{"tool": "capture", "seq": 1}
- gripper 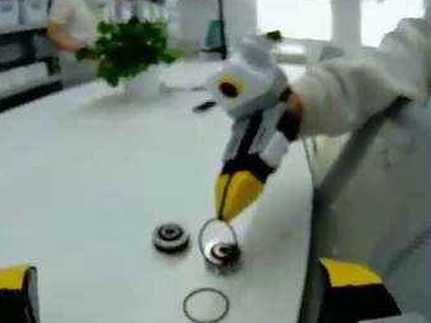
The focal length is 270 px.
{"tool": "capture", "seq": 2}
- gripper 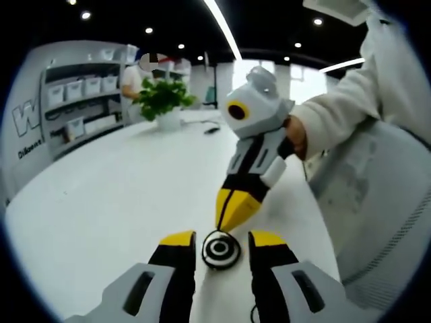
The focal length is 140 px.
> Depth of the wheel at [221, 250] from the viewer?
13 centimeters
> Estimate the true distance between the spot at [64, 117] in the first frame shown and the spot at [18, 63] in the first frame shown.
228 centimeters
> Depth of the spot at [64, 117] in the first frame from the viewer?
77 centimeters
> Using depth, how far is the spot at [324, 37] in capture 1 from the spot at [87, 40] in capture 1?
439 centimeters
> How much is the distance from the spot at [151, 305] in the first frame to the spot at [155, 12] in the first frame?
433 centimeters
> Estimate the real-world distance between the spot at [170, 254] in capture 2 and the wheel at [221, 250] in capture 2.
8 centimeters
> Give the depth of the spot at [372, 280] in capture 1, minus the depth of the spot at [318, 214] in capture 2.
-10 centimeters
